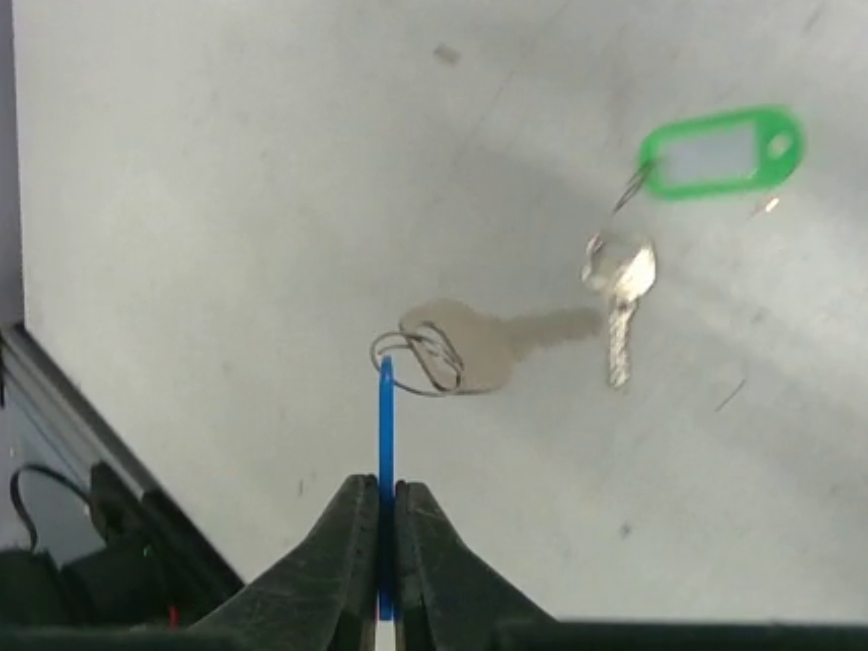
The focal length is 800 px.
The breadth of the tag at [741, 151] is about 2.2 cm.
At full length, the tag at [741, 151] measures close to 4.6 cm.
